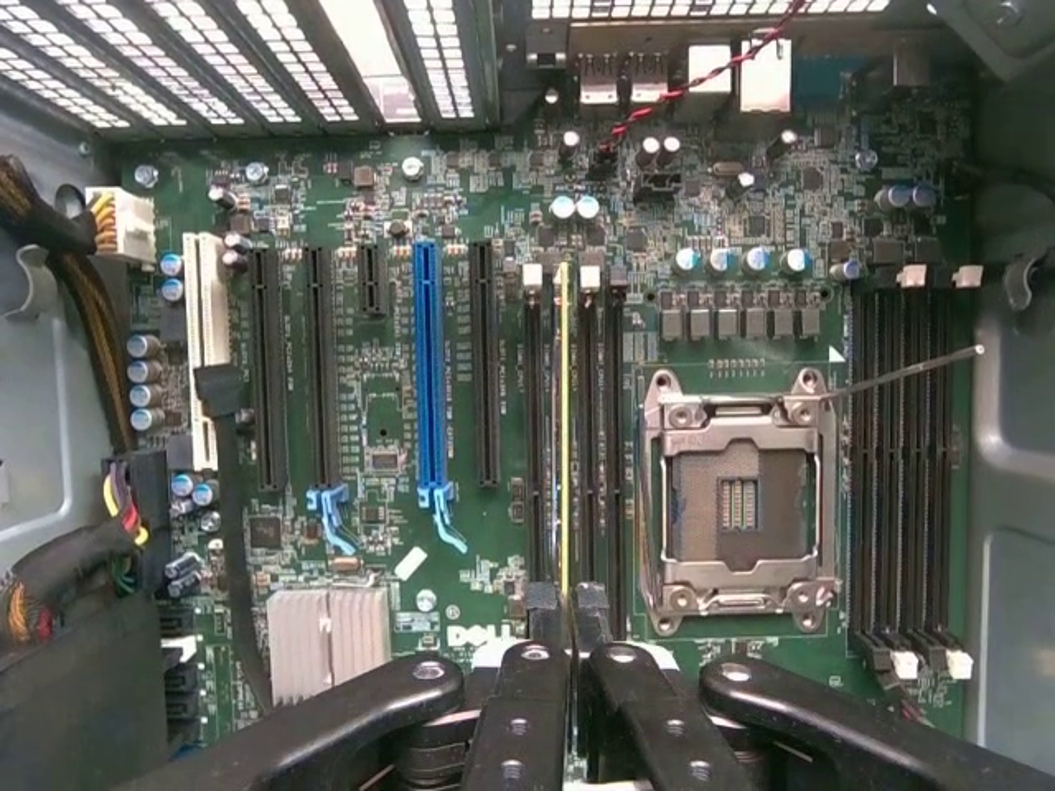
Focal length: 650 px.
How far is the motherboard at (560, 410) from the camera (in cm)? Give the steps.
Actual size ≈ 31.9 cm
Edge pixels: (134, 416), (969, 405)
Apparent size = √((969 - 134)² + (416 - 405)²) = 835 px
Depth = focal length · actual size / apparent size = 650 · 31.9 / 835 = 24.8 cm
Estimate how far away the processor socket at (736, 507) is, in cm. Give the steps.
Actual size ≈ 8.4 cm
Edge pixels: (735, 395), (738, 613)
Apparent size = √((738 - 735)² + (613 - 395)²) = 218 px
Depth = focal length · actual size / apparent size = 650 · 8.4 / 218 = 25.0 cm
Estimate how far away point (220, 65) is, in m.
0.186
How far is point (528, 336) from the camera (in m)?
0.245
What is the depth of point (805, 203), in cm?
24.5
